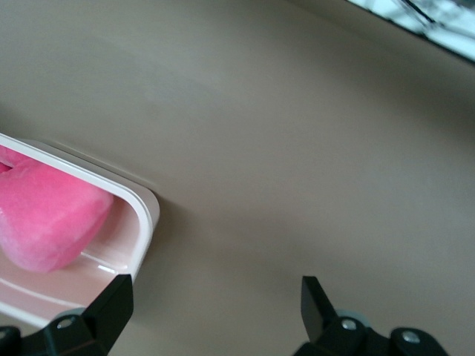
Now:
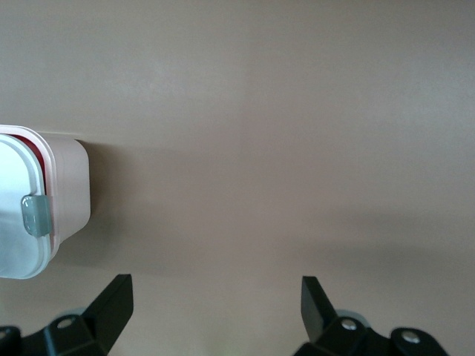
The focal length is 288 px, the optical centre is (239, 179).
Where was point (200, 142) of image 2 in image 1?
[284, 237]
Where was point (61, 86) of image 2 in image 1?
[160, 130]
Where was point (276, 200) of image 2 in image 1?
hidden
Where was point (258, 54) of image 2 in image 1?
[372, 178]
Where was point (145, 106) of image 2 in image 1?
[241, 183]
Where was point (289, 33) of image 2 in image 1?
[407, 170]
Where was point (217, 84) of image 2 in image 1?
[322, 190]
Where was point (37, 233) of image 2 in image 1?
hidden
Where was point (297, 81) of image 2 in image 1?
[397, 215]
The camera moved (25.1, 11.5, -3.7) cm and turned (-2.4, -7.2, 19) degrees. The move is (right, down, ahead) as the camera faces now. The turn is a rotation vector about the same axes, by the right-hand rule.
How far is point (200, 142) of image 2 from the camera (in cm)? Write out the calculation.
Match in image 1: (284, 237)
Lens distortion: small
With the camera's turn undone = (284, 237) rotated by (2.4, 7.2, -19) degrees = (336, 202)
Parallax in x = 336 − 200 = 136 px
Pixels from centre = 336 − 239 = 97 px
Depth = (focal length × move right − pixels from centre × move ahead) ÷ parallax = (288 × 25.1 − 97 × (-3.7)) ÷ 136 = (7228.8 − (-358.9)) ÷ 136 = 7587.7 ÷ 136 = 55.8 cm
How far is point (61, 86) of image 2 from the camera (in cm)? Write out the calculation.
Match in image 1: (160, 130)
Lens distortion: small
With the camera's turn undone = (160, 130) rotated by (2.4, 7.2, -19) degrees = (184, 141)
Parallax in x = 184 − 61 = 123 px
Pixels from centre = 184 − 239 = -55 px
Depth = (focal length × move right − pixels from centre × move ahead) ÷ parallax = (288 × 25.1 − (-55) × (-3.7)) ÷ 123 = (7228.8 − 203.5) ÷ 123 = 7025.3 ÷ 123 = 57.1 cm
